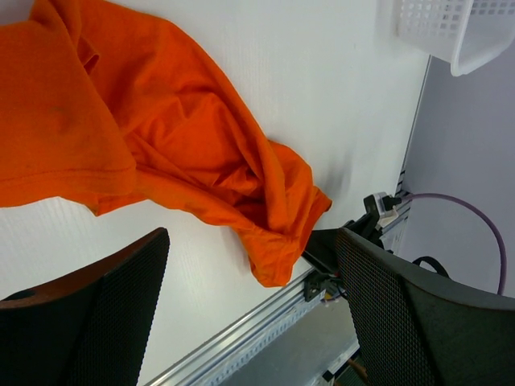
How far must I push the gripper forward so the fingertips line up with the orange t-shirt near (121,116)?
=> 12 cm.
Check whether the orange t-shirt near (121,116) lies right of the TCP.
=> No.
